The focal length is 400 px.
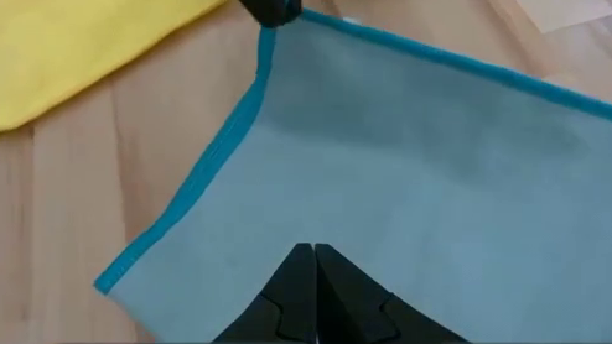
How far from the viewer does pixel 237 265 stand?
0.169 meters

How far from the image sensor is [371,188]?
7.22 inches

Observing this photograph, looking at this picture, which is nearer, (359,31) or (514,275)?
(514,275)

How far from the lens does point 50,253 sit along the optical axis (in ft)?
0.577

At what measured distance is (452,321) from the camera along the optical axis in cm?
15.5

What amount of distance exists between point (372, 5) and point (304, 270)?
19.9 centimetres

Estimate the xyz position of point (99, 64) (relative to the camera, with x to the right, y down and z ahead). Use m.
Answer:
(-0.117, -0.061, 0.222)

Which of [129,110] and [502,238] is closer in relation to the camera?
[502,238]

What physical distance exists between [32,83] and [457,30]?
24.0 centimetres

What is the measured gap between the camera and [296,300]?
7.1cm

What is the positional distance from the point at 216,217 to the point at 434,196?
9.8 centimetres

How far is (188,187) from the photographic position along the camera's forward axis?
18.8cm

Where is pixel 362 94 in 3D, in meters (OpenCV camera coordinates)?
(0.028, -0.039, 0.209)

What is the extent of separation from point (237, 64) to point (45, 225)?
5.06 inches

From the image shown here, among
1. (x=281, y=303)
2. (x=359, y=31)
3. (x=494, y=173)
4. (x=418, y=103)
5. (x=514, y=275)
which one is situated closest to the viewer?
(x=281, y=303)

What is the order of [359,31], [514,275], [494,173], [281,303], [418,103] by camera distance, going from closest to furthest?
1. [281,303]
2. [514,275]
3. [494,173]
4. [418,103]
5. [359,31]

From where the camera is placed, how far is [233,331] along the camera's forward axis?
0.196ft

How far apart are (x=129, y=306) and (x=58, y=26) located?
18.2 cm

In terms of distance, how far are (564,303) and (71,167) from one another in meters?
0.230

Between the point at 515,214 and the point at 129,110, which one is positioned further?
the point at 129,110

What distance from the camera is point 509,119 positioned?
198 millimetres

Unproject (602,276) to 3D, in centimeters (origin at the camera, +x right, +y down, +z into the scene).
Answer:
(11.6, 4.1, 16.1)

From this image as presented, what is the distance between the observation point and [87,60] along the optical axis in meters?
0.225
